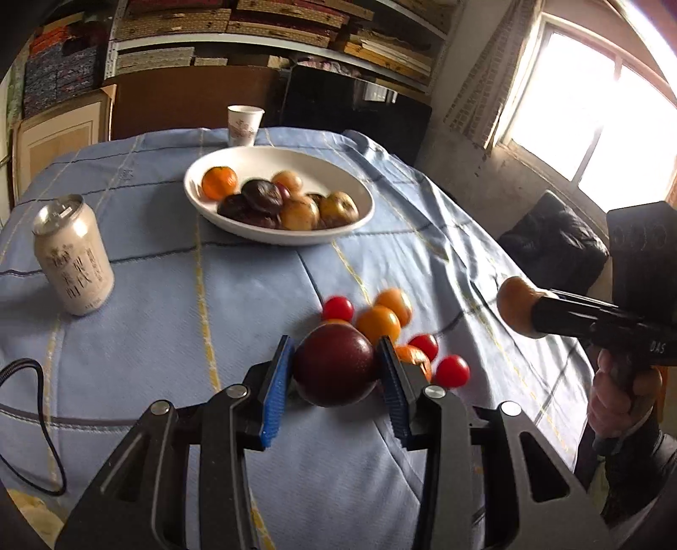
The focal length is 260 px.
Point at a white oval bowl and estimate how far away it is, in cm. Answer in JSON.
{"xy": [339, 178], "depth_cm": 40.1}
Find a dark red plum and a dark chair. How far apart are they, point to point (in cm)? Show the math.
Dark red plum: pixel (337, 364), depth ≈ 10.3 cm
Dark chair: pixel (554, 250), depth ≈ 90.9 cm
Difference in the image plane ≈ 106.6 cm
Depth difference = 90.9 − 10.3 = 80.6 cm
Total distance = √(difference in the image plane² + depth difference²) = √(106.6² + 80.6²) = 133.6 cm
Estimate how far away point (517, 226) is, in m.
1.098
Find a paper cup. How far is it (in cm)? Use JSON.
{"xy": [244, 125], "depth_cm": 41.1}
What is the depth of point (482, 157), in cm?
127.9
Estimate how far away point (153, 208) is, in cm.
26.3
